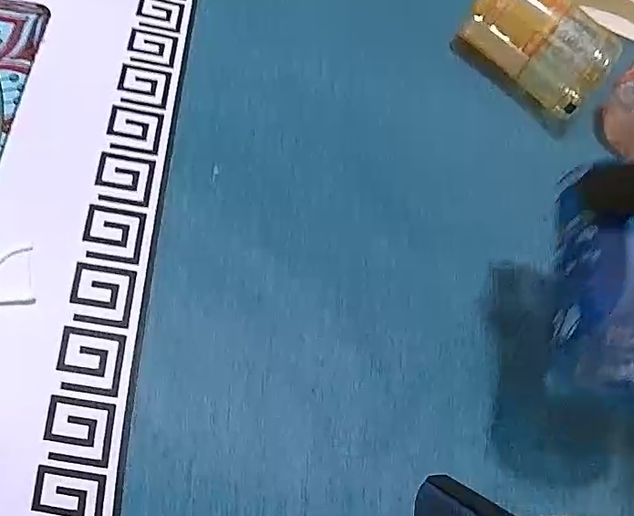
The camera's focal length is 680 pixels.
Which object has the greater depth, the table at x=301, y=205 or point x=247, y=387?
table at x=301, y=205
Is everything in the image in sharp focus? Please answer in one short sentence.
No, the blue object at the right edge is noticeably blurred.
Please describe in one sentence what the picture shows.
The picture shows a teal surface beside a white area with a black Greek-key border, with a yellowish translucent container at the upper right, a blurred blue object at the right edge and part of a dark object at the bottom.
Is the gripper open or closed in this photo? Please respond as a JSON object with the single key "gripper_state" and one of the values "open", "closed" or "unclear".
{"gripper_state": "unclear"}
